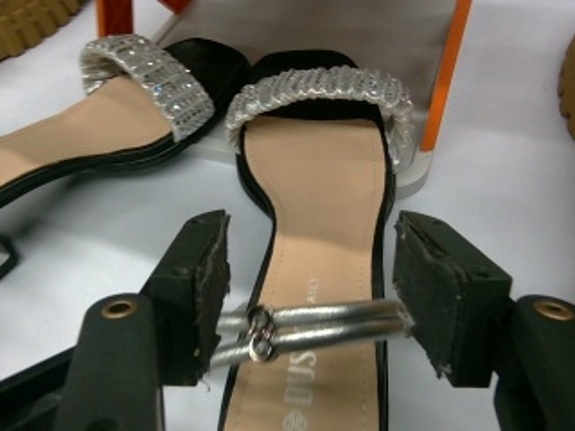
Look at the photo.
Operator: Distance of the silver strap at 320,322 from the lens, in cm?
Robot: Approximately 9.1 cm
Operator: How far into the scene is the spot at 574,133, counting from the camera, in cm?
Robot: Approximately 22.6 cm
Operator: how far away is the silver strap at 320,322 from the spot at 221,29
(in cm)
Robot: Approximately 30.5 cm
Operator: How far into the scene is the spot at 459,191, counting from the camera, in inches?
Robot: Approximately 8.6 in
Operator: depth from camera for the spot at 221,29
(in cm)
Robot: Approximately 32.7 cm
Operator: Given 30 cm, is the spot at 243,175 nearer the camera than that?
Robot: Yes
